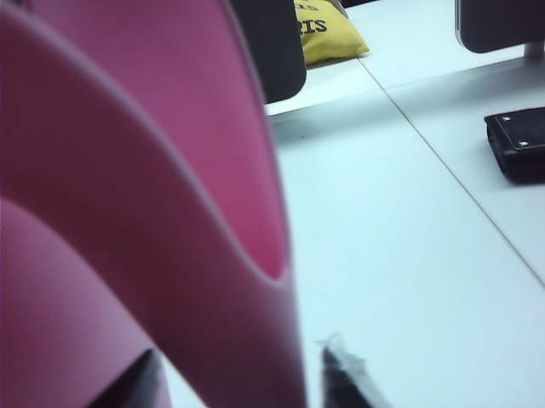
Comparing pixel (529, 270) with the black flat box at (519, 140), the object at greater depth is the black flat box at (519, 140).
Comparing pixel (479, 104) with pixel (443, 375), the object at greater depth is pixel (479, 104).
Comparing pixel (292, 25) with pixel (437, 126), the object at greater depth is pixel (292, 25).
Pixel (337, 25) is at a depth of 0.714 metres.
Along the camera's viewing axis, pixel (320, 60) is 0.709 metres out.
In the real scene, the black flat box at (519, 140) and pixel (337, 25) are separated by 0.500 metres, point to point.
